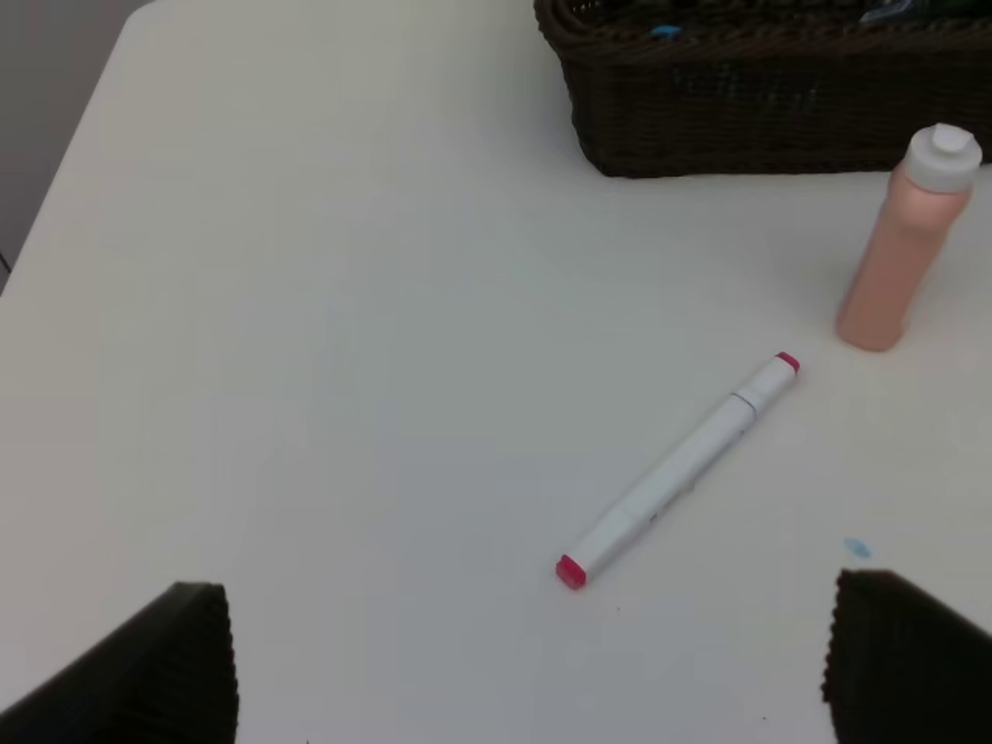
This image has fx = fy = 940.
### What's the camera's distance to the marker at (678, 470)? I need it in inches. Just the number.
16.5

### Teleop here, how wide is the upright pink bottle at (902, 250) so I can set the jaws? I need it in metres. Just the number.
0.030

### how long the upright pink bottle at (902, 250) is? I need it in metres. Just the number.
0.113

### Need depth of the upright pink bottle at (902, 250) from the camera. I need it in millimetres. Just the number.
420

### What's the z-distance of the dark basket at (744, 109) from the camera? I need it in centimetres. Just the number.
48.7

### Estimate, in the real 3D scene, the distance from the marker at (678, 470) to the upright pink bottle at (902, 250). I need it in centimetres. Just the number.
13.9

